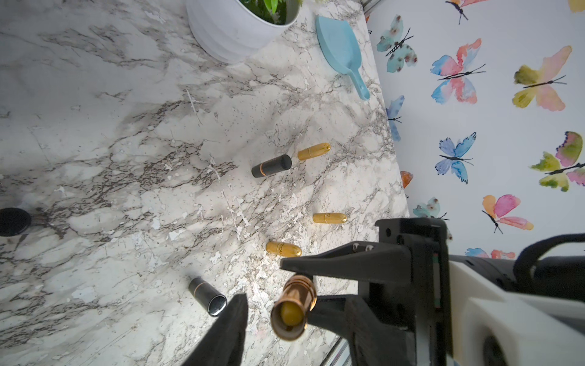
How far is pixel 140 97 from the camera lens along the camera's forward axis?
241 mm

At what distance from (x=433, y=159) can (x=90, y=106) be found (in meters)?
0.813

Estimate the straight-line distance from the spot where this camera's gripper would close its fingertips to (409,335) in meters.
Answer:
0.068

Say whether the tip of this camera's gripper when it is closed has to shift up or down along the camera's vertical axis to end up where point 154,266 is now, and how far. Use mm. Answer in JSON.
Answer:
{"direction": "down", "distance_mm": 35}

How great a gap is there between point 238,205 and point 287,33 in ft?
1.097

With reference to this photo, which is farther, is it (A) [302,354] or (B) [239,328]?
(A) [302,354]

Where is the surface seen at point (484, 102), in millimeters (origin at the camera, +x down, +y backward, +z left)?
(-215, -555, -513)

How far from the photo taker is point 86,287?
7.86 inches

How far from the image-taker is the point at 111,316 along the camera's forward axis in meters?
0.209

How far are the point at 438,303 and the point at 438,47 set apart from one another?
72.2 cm

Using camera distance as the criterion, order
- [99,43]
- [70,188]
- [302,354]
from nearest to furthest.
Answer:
[70,188] → [99,43] → [302,354]

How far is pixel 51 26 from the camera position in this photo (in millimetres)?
201

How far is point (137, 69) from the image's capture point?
24.2 cm

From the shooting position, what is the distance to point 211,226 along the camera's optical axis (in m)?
0.279

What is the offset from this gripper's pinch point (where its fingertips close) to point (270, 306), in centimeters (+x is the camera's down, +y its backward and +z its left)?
(12.9, -23.2, 3.9)

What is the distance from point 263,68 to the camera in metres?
0.360

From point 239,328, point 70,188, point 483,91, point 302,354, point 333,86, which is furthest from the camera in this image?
point 483,91

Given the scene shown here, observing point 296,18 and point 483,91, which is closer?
point 296,18

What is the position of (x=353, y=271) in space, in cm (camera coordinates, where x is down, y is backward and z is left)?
(5.1, -13.3, -3.8)

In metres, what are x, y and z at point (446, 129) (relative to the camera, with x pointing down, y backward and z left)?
(-0.164, -0.629, -0.465)

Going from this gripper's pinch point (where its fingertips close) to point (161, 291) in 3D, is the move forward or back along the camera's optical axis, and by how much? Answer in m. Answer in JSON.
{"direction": "forward", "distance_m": 0.142}

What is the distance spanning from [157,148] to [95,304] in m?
0.162

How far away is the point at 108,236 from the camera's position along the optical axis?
0.698ft

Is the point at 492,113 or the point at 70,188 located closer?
the point at 70,188

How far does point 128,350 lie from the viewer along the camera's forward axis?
0.704 feet

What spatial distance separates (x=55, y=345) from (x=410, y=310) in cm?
29.7

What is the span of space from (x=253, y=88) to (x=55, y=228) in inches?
11.36
